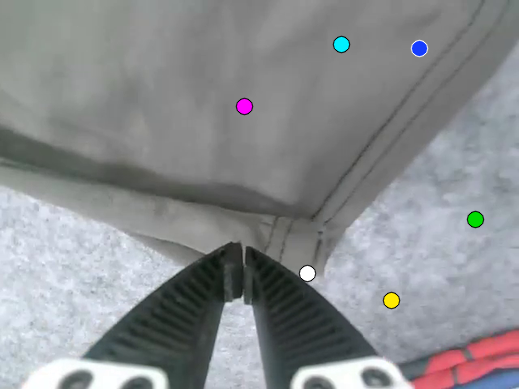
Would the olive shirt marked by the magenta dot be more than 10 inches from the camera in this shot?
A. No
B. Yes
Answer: A.
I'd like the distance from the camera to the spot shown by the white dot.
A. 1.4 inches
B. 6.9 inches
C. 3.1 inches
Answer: B.
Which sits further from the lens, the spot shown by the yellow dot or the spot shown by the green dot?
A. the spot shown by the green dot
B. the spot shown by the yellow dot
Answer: B.
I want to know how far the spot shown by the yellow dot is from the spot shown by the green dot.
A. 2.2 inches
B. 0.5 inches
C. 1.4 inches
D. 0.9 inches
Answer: A.
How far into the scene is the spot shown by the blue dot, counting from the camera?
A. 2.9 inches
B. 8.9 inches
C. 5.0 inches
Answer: C.
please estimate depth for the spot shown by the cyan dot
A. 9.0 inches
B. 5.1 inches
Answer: B.
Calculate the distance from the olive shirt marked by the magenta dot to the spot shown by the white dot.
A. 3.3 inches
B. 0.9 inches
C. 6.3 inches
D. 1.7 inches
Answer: A.
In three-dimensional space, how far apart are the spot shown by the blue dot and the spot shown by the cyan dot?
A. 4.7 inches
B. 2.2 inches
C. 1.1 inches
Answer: C.
